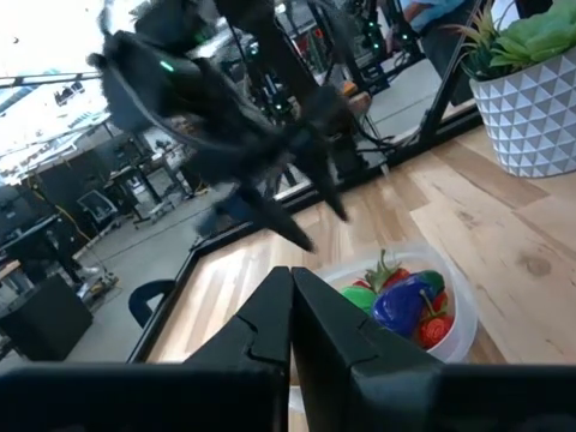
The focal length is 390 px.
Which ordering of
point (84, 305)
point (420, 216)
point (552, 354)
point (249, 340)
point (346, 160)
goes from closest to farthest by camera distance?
1. point (249, 340)
2. point (552, 354)
3. point (420, 216)
4. point (346, 160)
5. point (84, 305)

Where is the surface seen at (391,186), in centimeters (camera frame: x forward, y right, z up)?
(66.7, 17.3, 4.9)

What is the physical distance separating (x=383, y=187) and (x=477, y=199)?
0.203m

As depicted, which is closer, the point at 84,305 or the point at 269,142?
the point at 269,142

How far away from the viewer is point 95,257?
16.353 ft

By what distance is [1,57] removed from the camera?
14.927 ft

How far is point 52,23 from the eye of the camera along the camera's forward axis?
15.846 feet

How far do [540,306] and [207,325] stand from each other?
0.389m

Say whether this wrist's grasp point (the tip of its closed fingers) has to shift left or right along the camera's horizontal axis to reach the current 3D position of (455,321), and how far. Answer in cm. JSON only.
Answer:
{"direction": "right", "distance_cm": 11.4}

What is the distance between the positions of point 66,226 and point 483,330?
5275 millimetres

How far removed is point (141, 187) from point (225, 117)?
5.542 metres

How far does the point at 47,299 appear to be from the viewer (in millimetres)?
3477

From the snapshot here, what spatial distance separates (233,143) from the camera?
0.315 metres

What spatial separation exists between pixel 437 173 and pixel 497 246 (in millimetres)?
251

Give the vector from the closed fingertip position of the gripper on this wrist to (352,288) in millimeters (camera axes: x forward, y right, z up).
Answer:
(251, 56, -47)

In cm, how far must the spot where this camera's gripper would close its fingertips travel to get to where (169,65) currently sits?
23.4

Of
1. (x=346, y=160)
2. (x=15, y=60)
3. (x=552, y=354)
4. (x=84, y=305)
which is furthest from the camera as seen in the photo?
(x=15, y=60)

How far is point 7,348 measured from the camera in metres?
3.553

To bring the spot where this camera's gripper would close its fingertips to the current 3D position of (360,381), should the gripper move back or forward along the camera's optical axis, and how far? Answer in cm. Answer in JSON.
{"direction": "back", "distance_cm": 5.3}

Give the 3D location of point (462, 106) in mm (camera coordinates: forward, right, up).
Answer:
(796, 345, 218)

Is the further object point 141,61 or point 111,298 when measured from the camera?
point 111,298

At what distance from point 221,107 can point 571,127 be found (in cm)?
38.4

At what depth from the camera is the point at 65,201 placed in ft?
16.157

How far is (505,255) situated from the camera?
374 millimetres

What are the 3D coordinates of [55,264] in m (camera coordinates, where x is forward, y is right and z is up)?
(4.336, -2.716, -0.568)

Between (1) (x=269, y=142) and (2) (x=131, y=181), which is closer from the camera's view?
(1) (x=269, y=142)

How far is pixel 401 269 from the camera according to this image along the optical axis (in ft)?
1.214
